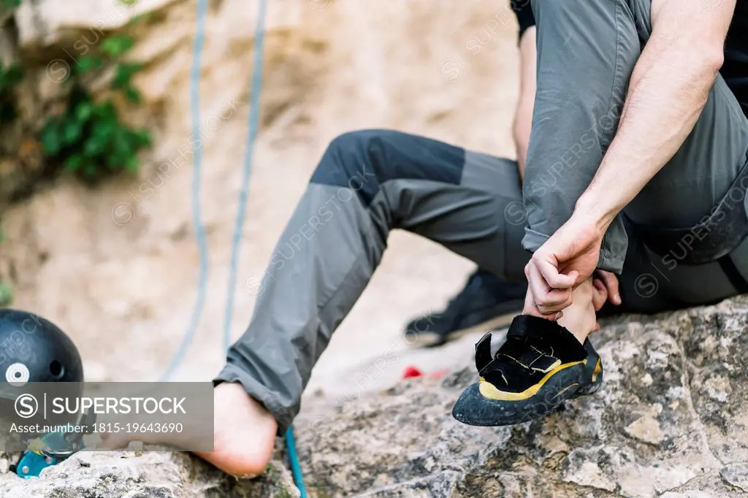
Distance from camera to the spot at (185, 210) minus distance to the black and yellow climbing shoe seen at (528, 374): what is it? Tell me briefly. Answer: Roughly 229 centimeters.
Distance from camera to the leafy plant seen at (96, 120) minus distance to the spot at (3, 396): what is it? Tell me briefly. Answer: Roughly 203 centimeters.
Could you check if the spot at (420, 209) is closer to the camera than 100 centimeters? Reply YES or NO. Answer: NO.
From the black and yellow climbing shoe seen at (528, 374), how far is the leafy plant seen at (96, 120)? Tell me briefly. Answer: About 257 centimeters.
